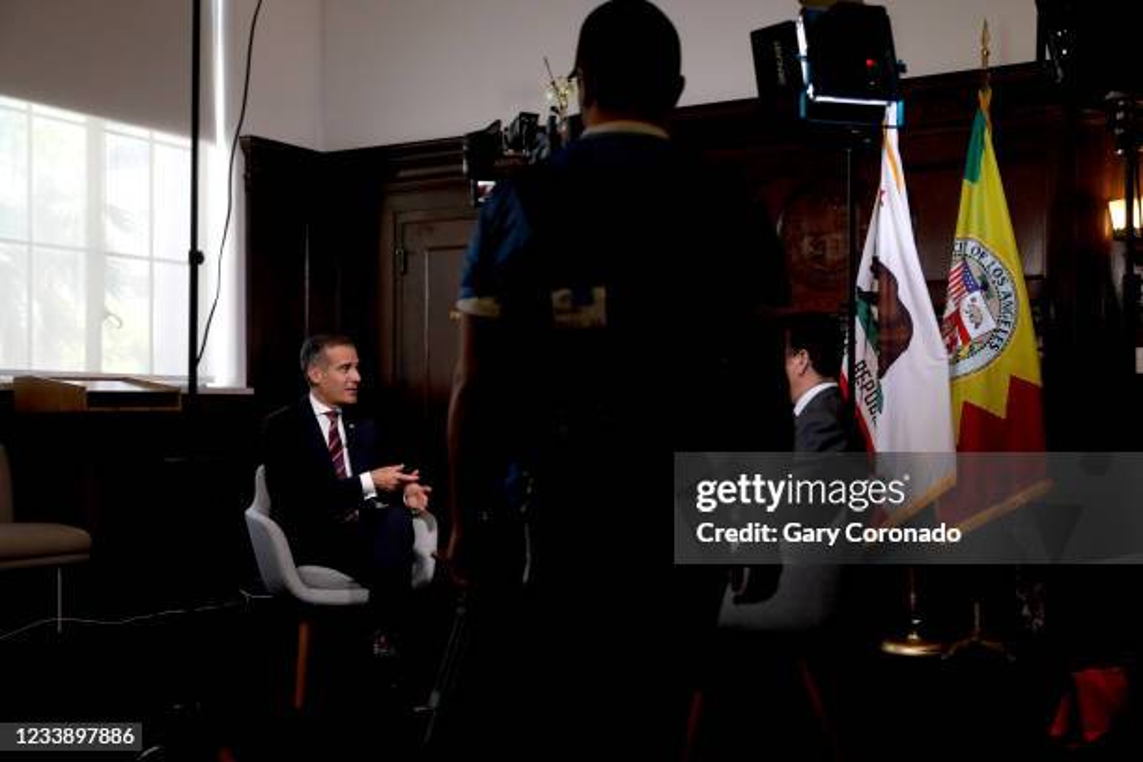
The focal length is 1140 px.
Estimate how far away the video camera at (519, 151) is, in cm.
364.3
